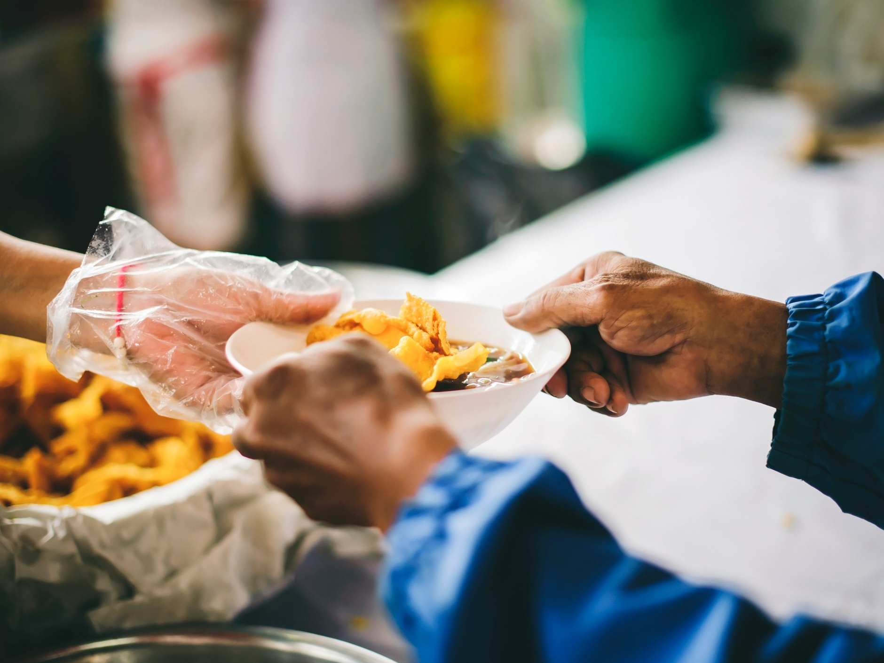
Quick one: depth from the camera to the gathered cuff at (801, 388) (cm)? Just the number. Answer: 48.3
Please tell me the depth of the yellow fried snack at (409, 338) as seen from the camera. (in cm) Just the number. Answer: 47.7
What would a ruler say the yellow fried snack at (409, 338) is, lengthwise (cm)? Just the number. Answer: 8.3
